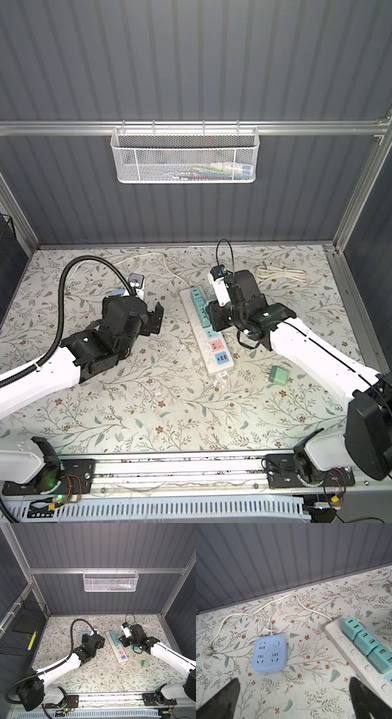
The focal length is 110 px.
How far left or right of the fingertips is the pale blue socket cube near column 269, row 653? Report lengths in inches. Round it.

left: 3 in

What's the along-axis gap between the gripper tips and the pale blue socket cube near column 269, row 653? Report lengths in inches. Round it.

7 in

